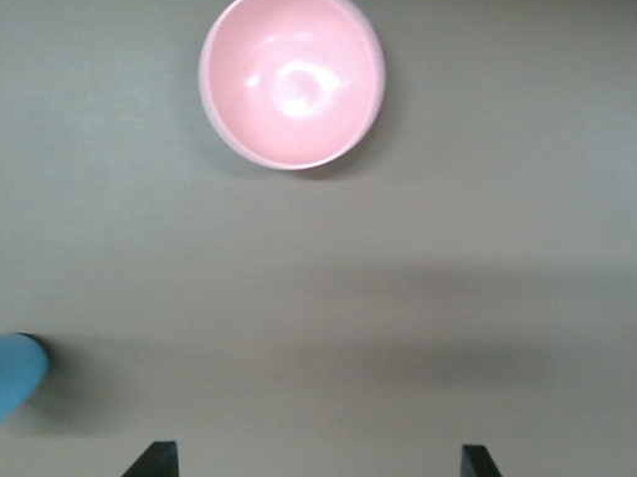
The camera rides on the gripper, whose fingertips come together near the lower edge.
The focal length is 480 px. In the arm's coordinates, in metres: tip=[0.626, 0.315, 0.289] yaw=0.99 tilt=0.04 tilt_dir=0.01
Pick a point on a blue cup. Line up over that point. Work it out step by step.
Blue cup: at (0, 369)
Spot straight below the gripper: (333, 297)
Error right in the picture ≈ -0.274 m
Error up in the picture ≈ -0.044 m
Picture right, in the arm's axes = (cos(yaw), sin(yaw)) = (cos(0.99), sin(0.99)) = (0.549, 0.836)
Picture up, in the arm's axes = (-sin(yaw), cos(yaw)) = (-0.836, 0.549)
Move = error right × picture right + error up × picture up = -0.274 × (0.549, 0.836) + (-0.044) × (-0.836, 0.549) = (-0.114, -0.253) m
Goal = tip + move = (0.626, 0.315) + (-0.114, -0.253) = (0.512, 0.062) m
Length of the move = √((-0.114)² + (-0.253)²) = 0.277 m
Lined up to begin with (within 0.02 m)? 0.277 ≥ 0.02, so no
